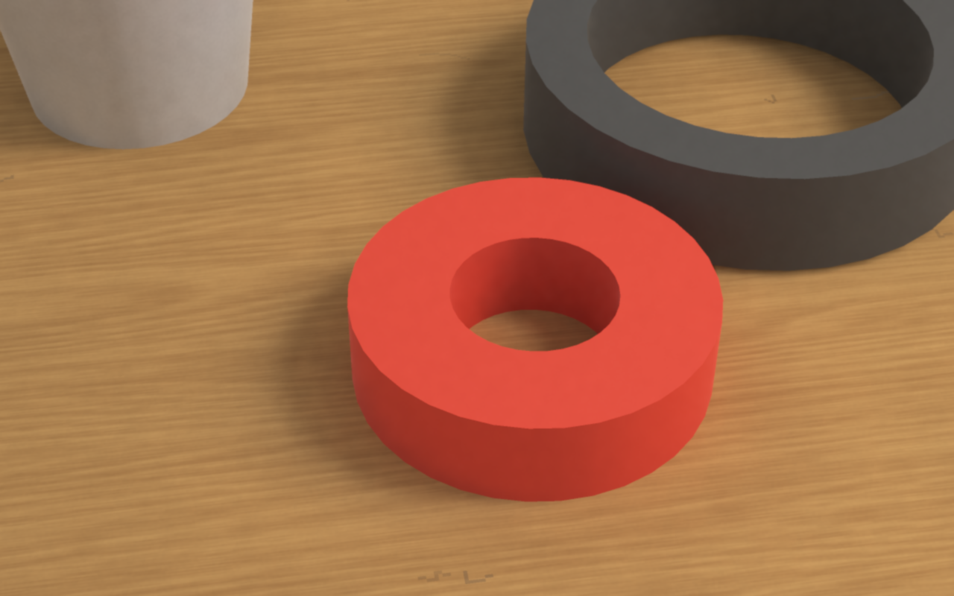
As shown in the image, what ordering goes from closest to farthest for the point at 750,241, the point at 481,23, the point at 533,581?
the point at 533,581
the point at 750,241
the point at 481,23

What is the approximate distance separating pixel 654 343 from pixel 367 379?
0.05 meters

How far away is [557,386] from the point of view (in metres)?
0.28

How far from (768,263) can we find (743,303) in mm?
11

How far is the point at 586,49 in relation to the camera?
13.85 inches

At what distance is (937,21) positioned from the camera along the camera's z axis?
361 millimetres

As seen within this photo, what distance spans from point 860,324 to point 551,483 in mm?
79

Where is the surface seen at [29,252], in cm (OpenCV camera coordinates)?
(-9.4, -0.9, 33.9)

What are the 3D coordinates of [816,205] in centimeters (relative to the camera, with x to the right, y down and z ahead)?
(6.8, -1.8, 32.3)

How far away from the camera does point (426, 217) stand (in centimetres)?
31.8

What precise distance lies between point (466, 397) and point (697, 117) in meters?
0.12

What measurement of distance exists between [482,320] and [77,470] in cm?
8.4

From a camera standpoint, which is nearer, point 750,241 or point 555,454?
point 555,454

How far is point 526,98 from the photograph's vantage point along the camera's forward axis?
1.184ft

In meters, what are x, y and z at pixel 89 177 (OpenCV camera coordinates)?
(-0.086, -0.027, 0.358)

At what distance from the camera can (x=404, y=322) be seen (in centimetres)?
29.5

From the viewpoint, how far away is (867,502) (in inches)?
11.36

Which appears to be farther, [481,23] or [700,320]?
[481,23]

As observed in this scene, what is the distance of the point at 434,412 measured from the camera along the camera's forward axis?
0.920ft

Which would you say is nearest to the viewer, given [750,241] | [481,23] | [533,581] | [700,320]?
[533,581]

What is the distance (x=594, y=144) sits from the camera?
0.33m
